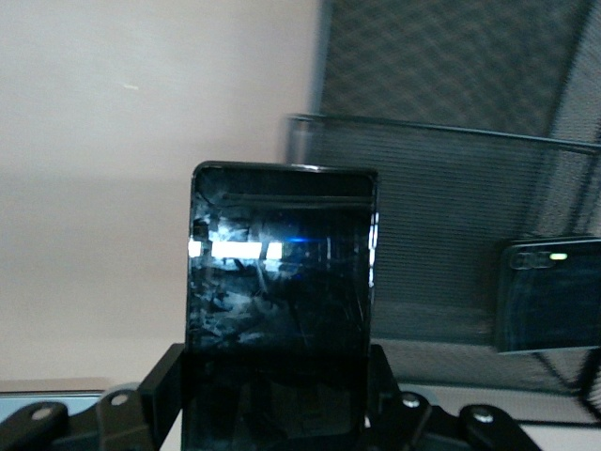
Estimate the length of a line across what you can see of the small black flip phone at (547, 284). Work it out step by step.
True span ≈ 9.9 cm
Opposite edges: (547, 238), (547, 349)
Span in pixels = 349 - 238 = 111 px
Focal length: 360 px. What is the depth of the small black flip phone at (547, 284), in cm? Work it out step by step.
Depth = focal length × true span / span in pixels = 360 × 9.9 / 111 = 32.1 cm
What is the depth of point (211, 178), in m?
0.147
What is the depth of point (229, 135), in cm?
34.4
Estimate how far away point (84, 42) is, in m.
0.317
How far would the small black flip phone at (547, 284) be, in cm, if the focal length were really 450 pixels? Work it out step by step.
Depth = focal length × true span / span in pixels = 450 × 9.9 / 111 = 40.1 cm
